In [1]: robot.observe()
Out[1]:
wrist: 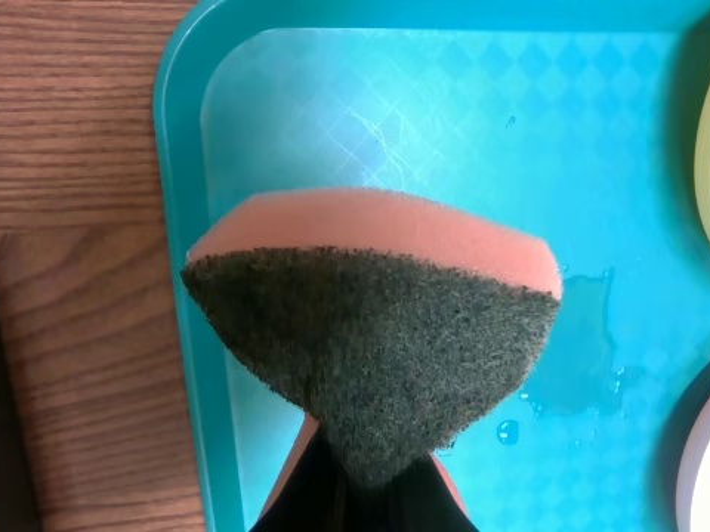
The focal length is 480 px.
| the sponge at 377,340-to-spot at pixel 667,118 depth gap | 15.2 centimetres |
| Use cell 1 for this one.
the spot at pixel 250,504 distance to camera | 22.3 centimetres |
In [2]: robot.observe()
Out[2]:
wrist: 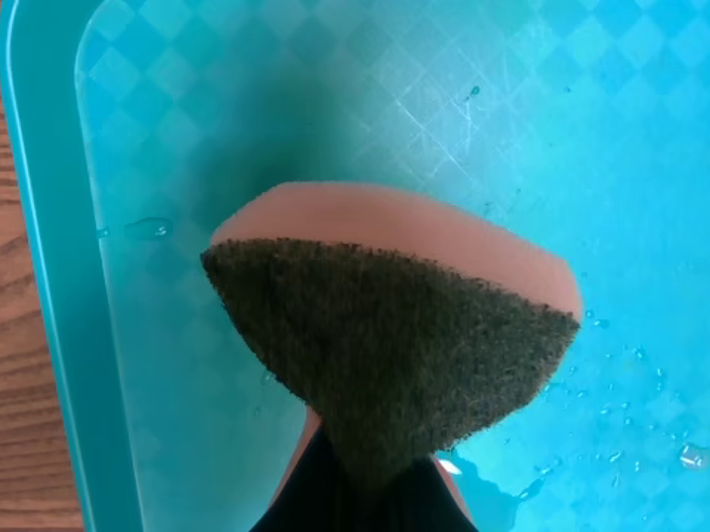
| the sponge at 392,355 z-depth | 6.7 centimetres |
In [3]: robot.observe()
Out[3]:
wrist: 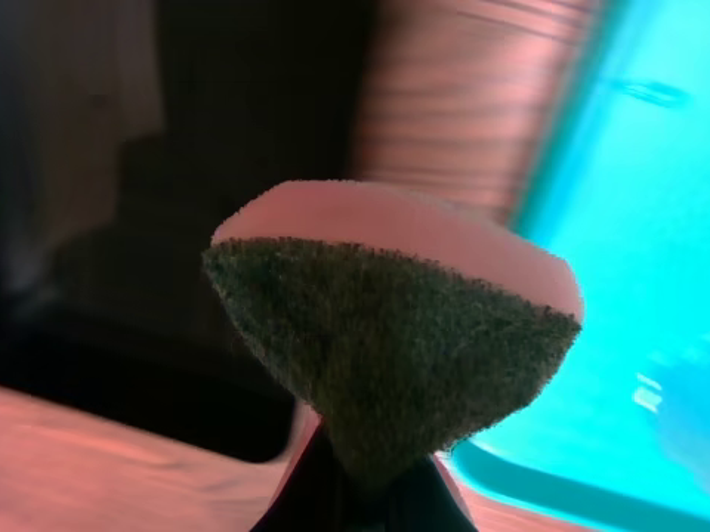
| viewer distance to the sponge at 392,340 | 6.5 centimetres |
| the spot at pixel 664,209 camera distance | 19.2 centimetres |
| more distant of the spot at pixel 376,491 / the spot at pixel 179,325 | the spot at pixel 179,325 |
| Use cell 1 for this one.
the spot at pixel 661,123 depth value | 21.7 centimetres |
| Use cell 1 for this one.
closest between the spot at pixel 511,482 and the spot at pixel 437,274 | the spot at pixel 437,274 |
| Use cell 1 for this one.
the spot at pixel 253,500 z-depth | 22.3 centimetres |
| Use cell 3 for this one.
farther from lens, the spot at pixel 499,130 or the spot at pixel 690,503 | the spot at pixel 690,503 |
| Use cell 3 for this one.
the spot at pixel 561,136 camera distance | 18.8 centimetres |
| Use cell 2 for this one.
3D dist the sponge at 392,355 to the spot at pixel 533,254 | 12.0 centimetres |
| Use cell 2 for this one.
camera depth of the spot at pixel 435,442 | 7.2 centimetres |
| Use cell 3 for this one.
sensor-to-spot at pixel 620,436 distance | 24.2 centimetres |
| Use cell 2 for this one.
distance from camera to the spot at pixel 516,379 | 7.1 centimetres |
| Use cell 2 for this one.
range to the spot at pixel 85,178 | 16.1 centimetres |
